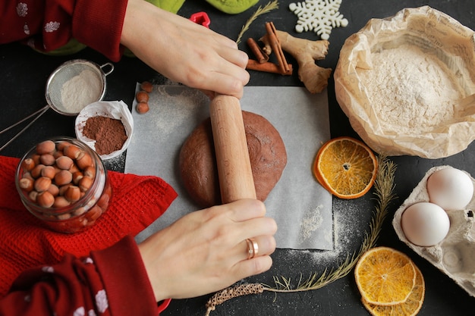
* **nearer the camera, the brown gingerbread dough at column 206, row 160 or the glass jar of hazelnut at column 64, row 184:** the glass jar of hazelnut
* **the rosemary sprig at column 349, row 261 distance to camera:** 68.7 cm
* **the dried orange slice at column 345, row 167 camera distance:** 70.9 cm
* **distance from camera to the wooden rolling pin at column 231, row 149:** 65.8 cm
* **est. distance the glass jar of hazelnut at column 64, row 184 to the rosemary sprig at column 349, row 261:** 29.6 cm
* **measured depth of the fresh ginger root at column 306, row 59:** 73.2 cm
* **the surface at column 17, row 108 camera distance:** 73.2 cm
